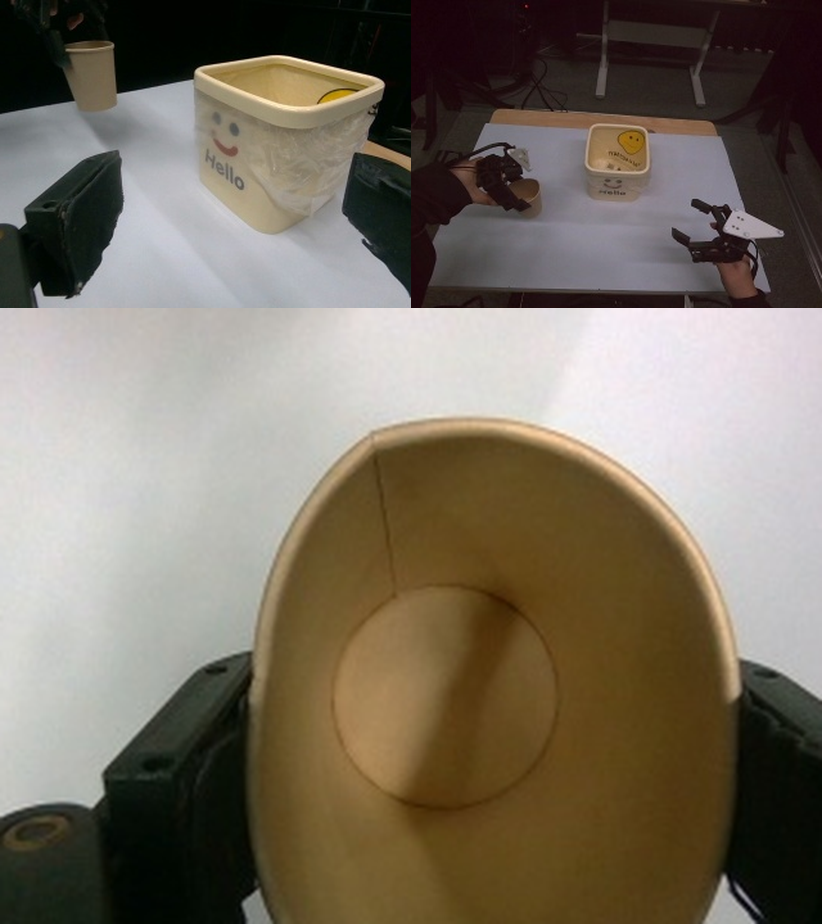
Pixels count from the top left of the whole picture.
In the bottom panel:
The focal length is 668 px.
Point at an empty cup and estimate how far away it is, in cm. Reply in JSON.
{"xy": [446, 701], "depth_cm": 16.0}
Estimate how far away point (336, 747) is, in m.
0.148
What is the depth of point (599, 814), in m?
0.106
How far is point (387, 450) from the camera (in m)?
0.084
